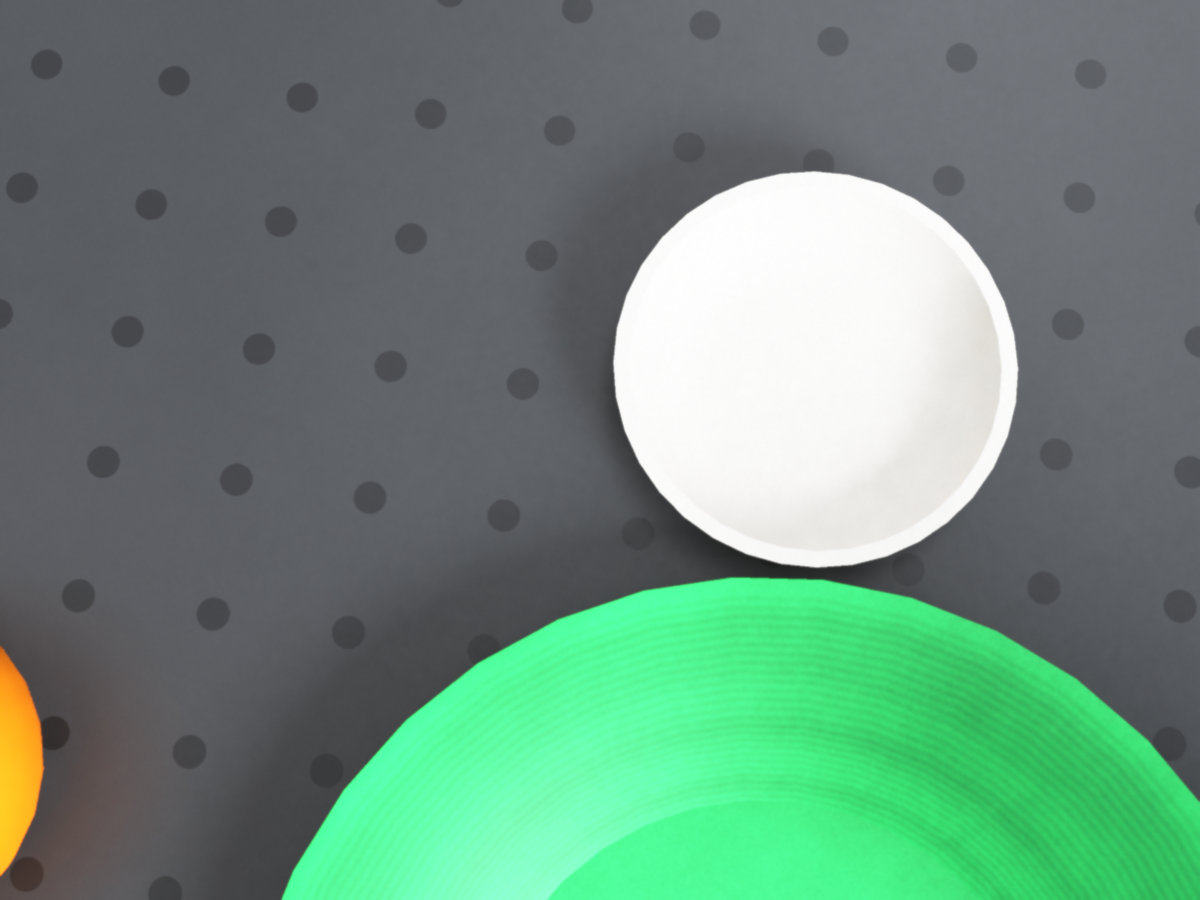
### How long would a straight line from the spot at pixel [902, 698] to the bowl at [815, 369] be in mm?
68 millimeters.

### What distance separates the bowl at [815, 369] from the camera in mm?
332 millimeters.

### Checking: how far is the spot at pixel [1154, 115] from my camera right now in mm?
345 millimeters.

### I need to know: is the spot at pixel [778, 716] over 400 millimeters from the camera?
Nope.

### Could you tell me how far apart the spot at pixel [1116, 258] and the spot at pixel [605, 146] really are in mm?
109 millimeters.

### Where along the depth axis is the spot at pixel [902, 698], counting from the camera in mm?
312 millimeters.

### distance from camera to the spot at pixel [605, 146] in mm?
343 millimeters.

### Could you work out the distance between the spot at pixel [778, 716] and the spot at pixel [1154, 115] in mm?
151 millimeters.

